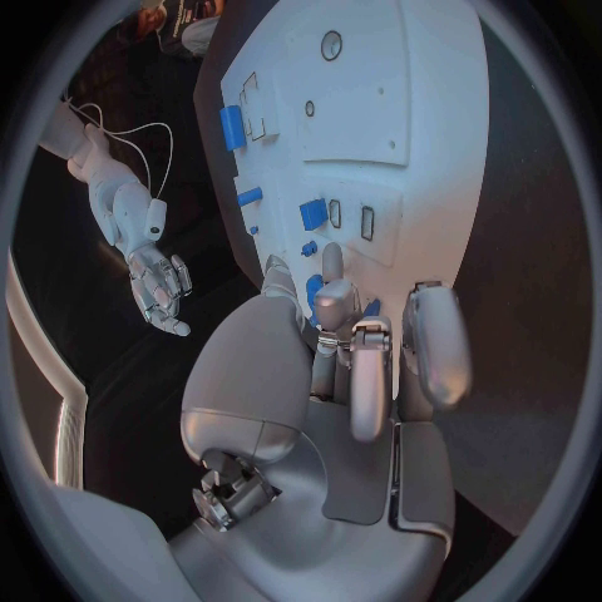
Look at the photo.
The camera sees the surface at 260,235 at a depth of 31.7 cm.
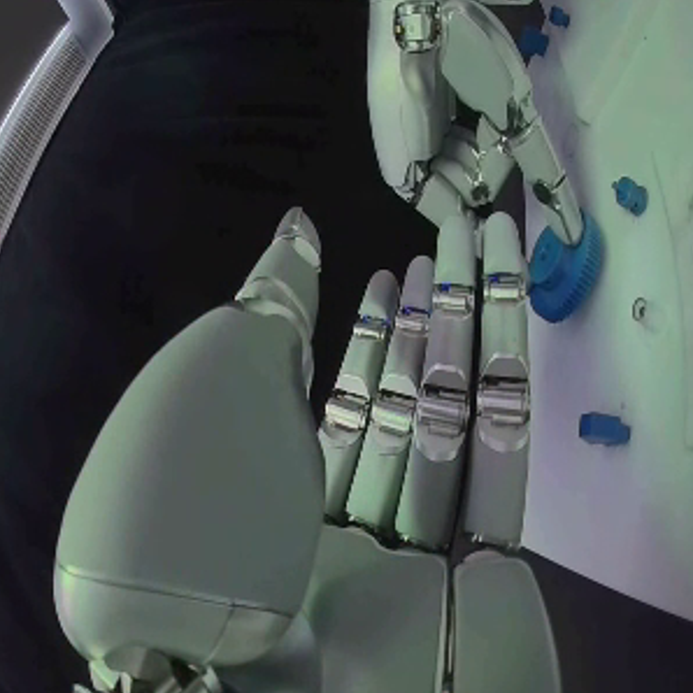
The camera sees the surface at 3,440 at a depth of 50.7 cm.
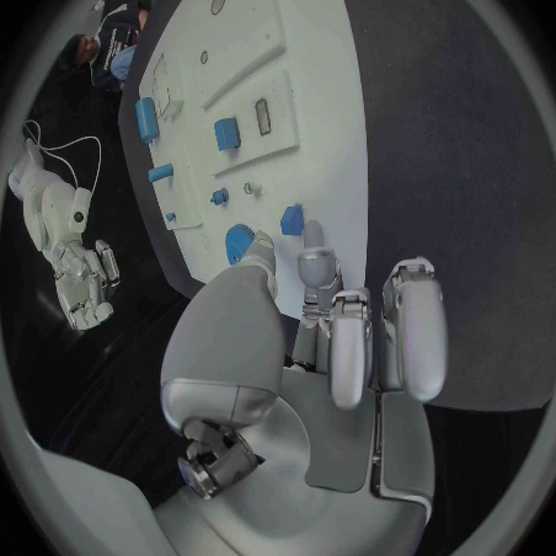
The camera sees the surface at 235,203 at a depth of 18.9 cm.
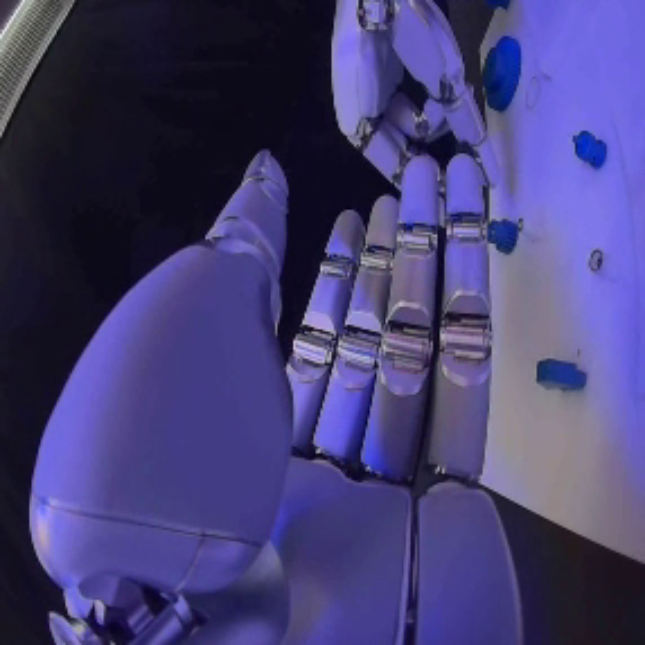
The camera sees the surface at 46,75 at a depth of 57.9 cm.
